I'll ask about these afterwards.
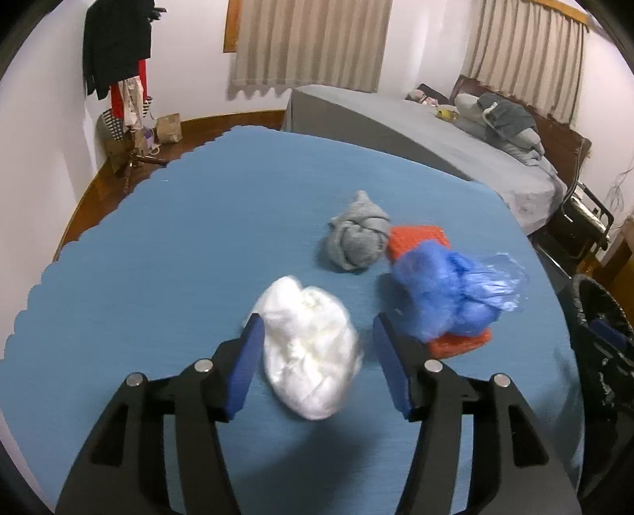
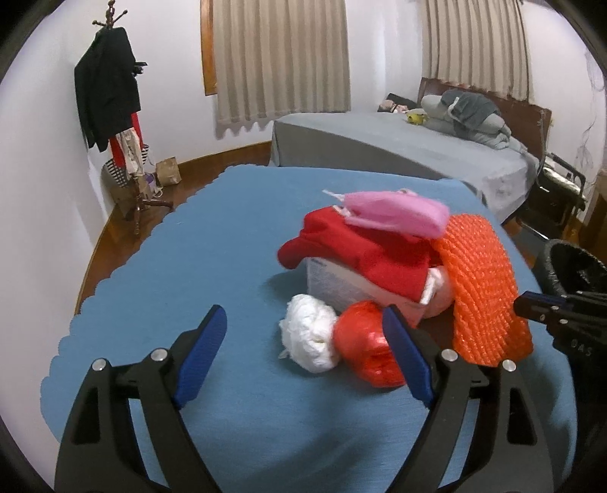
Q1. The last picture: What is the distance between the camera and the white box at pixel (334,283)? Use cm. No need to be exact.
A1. approx. 17 cm

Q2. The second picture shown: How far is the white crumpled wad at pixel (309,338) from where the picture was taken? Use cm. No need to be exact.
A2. approx. 14 cm

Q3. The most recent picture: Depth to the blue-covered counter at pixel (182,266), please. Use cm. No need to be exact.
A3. approx. 27 cm

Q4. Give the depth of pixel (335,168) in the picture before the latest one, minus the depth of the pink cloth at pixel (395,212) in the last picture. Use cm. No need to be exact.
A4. 18 cm

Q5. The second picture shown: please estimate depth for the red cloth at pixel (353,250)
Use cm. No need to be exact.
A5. approx. 16 cm

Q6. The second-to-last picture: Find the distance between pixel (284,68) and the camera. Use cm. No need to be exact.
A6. approx. 177 cm

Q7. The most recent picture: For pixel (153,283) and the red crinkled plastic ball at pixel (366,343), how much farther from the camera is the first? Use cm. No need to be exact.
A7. approx. 12 cm

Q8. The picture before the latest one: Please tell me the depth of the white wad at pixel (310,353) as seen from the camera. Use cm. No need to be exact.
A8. approx. 12 cm

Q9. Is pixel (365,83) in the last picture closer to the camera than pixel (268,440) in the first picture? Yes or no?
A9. no

